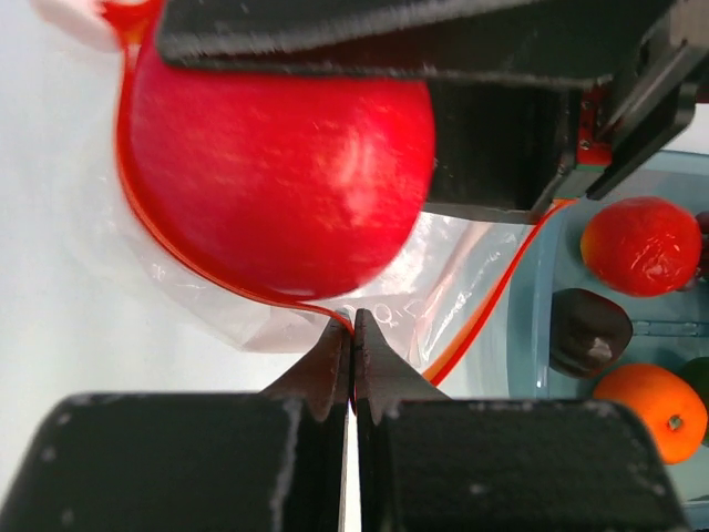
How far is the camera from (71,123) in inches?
10.28

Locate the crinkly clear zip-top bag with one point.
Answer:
(450,278)

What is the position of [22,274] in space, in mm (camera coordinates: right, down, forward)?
(-211, 3, 253)

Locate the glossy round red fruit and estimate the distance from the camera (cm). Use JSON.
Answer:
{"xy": [276, 166], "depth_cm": 8.1}

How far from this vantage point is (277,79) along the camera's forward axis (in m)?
0.075

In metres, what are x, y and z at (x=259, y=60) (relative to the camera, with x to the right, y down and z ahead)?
(-0.018, -0.035, 0.070)

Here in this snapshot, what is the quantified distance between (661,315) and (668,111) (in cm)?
33.7

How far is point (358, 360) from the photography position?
0.098m

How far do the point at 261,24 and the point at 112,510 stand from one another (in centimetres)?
6.9

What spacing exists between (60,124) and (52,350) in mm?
141

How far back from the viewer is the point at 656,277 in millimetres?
301

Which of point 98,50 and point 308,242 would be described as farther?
point 98,50

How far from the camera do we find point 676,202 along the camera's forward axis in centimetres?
36.3

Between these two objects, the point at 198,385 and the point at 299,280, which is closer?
the point at 299,280

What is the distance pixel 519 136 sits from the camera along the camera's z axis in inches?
5.29

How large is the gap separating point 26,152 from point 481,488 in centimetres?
32.6

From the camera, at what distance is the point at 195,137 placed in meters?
0.079

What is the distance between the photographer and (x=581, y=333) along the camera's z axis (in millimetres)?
292

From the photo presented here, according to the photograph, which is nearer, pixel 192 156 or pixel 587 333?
pixel 192 156
